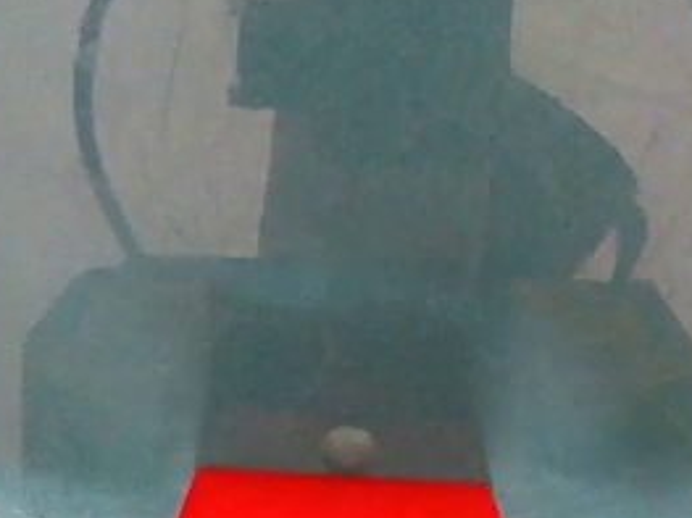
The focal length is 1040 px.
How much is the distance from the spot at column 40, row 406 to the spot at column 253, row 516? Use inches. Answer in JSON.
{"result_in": 1}
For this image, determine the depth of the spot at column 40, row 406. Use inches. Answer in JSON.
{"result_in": 4}
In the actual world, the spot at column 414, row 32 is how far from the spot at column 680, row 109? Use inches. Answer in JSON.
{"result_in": 1}
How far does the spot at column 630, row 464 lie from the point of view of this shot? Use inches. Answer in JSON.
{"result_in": 4}
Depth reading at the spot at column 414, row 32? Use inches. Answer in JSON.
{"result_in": 4}
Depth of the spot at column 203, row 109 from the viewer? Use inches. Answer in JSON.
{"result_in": 4}
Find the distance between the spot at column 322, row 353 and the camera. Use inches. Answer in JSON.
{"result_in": 4}
